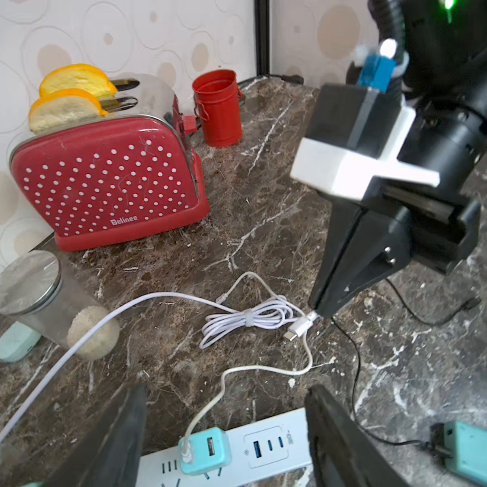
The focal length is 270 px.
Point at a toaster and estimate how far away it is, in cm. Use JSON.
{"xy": [108, 175], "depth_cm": 38.9}
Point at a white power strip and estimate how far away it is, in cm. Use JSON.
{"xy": [268, 445], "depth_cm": 27.0}
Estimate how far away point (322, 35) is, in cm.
68.5
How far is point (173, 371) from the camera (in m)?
0.353
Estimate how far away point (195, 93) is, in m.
0.554
